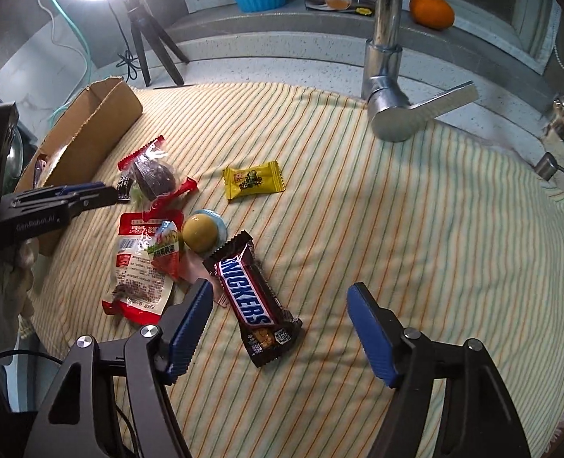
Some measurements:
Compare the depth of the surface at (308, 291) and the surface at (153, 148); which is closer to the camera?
surface at (308, 291)
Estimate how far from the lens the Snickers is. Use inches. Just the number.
5.7
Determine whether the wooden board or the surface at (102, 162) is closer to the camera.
Can't see any wooden board
